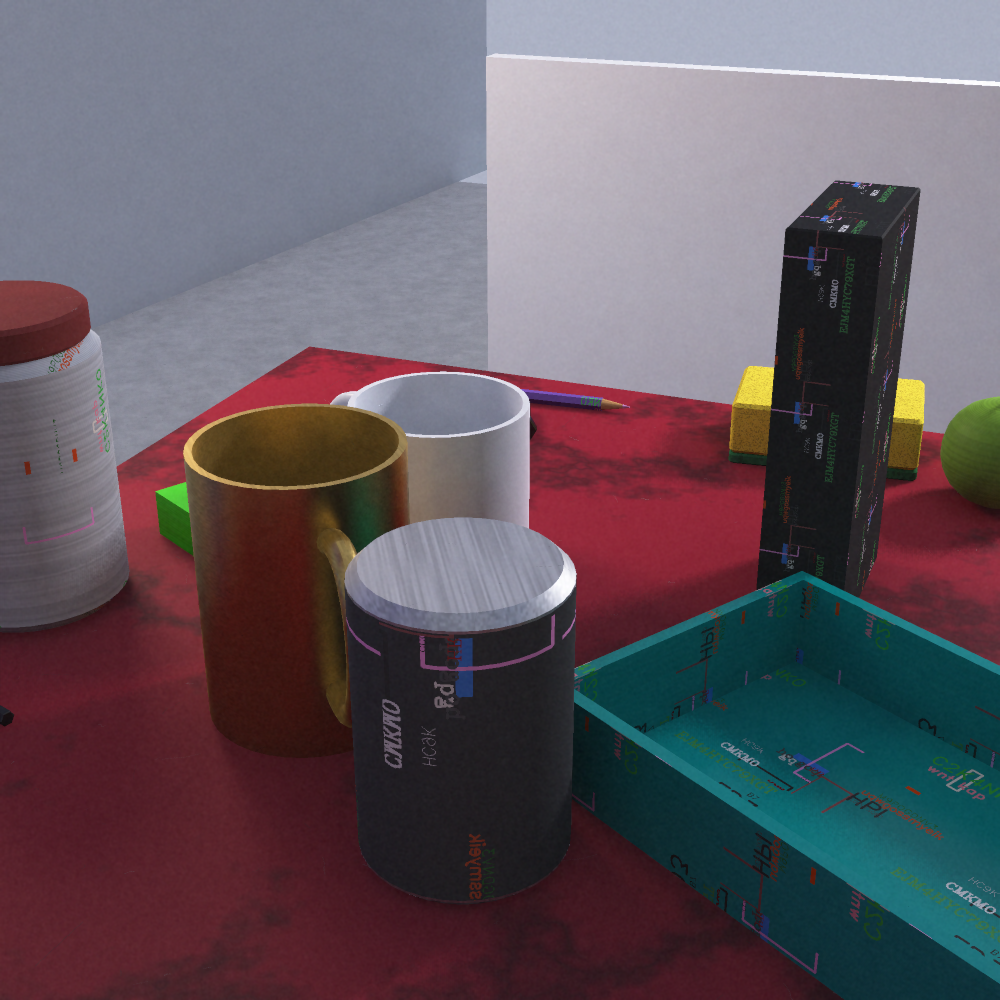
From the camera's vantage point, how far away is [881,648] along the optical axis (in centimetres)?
57.4

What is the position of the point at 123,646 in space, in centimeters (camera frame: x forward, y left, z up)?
(63.3, 16.3, -6.4)

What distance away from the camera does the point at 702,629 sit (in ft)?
1.86

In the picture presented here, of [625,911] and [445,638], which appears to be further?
[625,911]

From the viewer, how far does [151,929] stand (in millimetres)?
471

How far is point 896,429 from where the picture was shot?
0.78 m

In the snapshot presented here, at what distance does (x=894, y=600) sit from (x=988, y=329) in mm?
558

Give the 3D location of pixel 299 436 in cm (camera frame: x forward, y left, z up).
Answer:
(58.7, 8.1, 2.6)

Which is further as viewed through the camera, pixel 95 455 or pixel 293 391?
pixel 293 391

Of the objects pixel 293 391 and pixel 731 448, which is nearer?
pixel 731 448

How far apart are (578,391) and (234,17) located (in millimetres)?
3731

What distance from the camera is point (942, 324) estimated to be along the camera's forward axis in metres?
1.17

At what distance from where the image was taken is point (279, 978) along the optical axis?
451mm

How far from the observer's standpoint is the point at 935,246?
3.754ft

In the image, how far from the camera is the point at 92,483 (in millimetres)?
633

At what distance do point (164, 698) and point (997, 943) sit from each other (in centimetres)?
32.9

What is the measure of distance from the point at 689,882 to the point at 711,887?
0.01m
